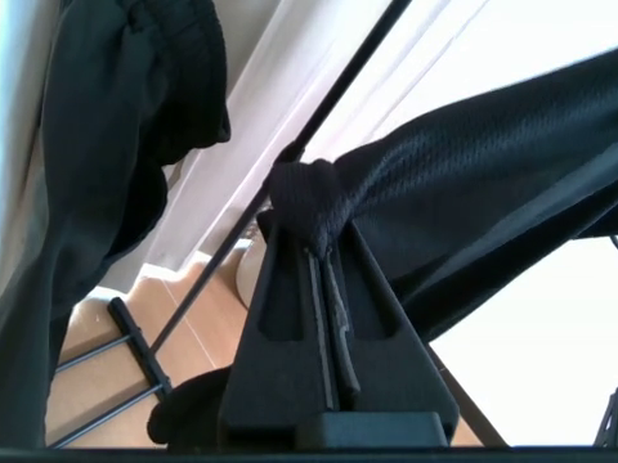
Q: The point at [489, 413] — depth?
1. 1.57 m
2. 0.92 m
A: 1. 1.57 m
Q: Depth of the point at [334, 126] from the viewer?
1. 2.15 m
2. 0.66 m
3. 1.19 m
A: 3. 1.19 m
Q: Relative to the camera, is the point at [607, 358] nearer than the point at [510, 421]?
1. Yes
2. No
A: 1. Yes
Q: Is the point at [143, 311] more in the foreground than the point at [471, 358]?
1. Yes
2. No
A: 1. Yes
